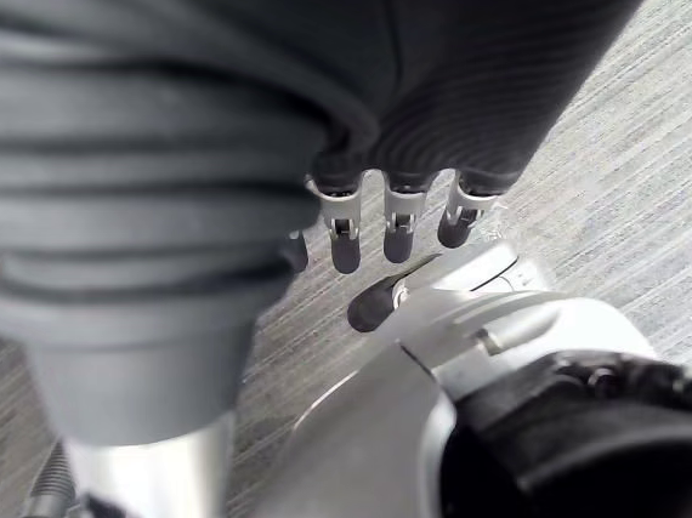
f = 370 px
What's the depth of the spot at (657, 366) in this frame, in cm?

8.8

what depth is the spot at (196, 512) at
Give it in cm.

6.3

Depth estimate for the spot at (366, 67), please. Give it in cm.

6.1

Which one is more distant from the lens: the spot at (259, 87) or the spot at (410, 404)?

spot at (410, 404)

Camera-to-spot at (561, 288) range, in cm?

51.0

depth from camera for the spot at (374, 17)
Give it in cm.

5.4

If I drew a straight line from the spot at (366, 67) to the spot at (410, 404), how long would it be, in cm?

7.4

What is the direct line distance between the spot at (561, 288) and the spot at (374, 17), in cm?

55.1

